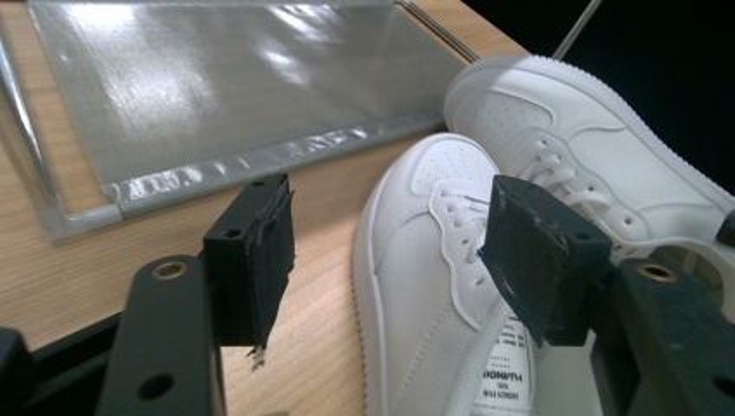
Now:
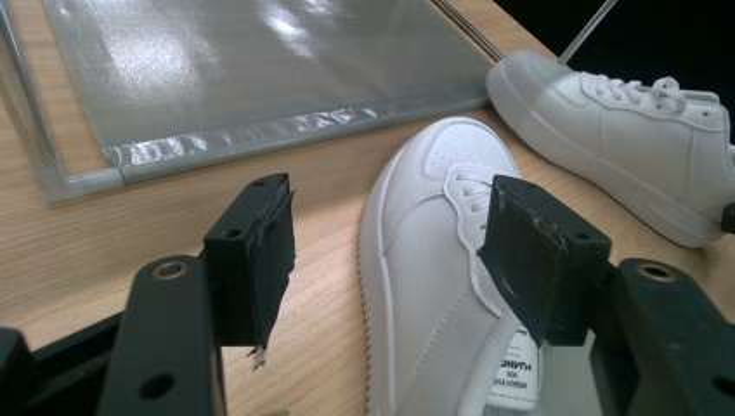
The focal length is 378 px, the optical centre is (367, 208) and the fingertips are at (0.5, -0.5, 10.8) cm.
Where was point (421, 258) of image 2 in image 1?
[408, 275]
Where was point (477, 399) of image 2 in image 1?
[460, 412]
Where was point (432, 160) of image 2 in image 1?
[418, 177]
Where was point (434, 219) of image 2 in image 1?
[419, 236]
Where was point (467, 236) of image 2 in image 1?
[449, 252]
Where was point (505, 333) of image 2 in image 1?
[483, 346]
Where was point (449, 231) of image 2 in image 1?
[433, 247]
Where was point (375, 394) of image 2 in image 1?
[371, 411]
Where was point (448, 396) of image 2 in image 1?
[432, 410]
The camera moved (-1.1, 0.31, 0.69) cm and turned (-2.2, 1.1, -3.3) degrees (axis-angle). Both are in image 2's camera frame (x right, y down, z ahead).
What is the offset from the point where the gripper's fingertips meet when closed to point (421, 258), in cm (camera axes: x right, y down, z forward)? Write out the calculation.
In image 1: (408, 275)
Lens distortion: small
With the camera's turn undone = (408, 275) rotated by (2.2, -1.1, 3.3) degrees = (397, 262)
Parallax in x = 397 - 421 = -24 px
Pixels from centre = 397 - 367 = 30 px
Depth = (focal length * move right - pixels from centre * move ahead) / parallax = (378 * (-1.1) - 30 * 0.69) / (-24) = (-415.8 - 20.7) / (-24) = -436.5 / (-24) = 18.2 cm
Right of the camera = (x - centre x) * depth / focal length = (421 - 367) * 18.2 / 378 = 2.6 cm
Down from the camera = (y - centre y) * depth / focal length = (258 - 208) * 18.2 / 378 = 2.4 cm
From the fingertips = (right, down, depth) - fingertips = (2.6, 2.4, 18.2) - (0.5, -0.5, 10.8) = (2.1, 2.9, 7.4) cm
Between the fingers? no
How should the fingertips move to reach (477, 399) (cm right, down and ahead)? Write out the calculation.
In image 1: (460, 412)
Lens distortion: small
With the camera's turn undone = (460, 412) rotated by (2.2, -1.1, 3.3) degrees = (439, 397)
Parallax in x = 439 - 477 = -38 px
Pixels from centre = 439 - 367 = 72 px
Depth = (focal length * move right - pixels from centre * move ahead) / parallax = (378 * (-1.1) - 72 * 0.69) / (-38) = (-415.8 - 49.68) / (-38) = -465.48 / (-38) = 12.2 cm
Right of the camera = (x - centre x) * depth / focal length = (477 - 367) * 12.2 / 378 = 3.6 cm
Down from the camera = (y - centre y) * depth / focal length = (399 - 208) * 12.2 / 378 = 6.2 cm
From the fingertips = (right, down, depth) - fingertips = (3.6, 6.2, 12.2) - (0.5, -0.5, 10.8) = (3.1, 6.7, 1.4) cm
Between the fingers? no
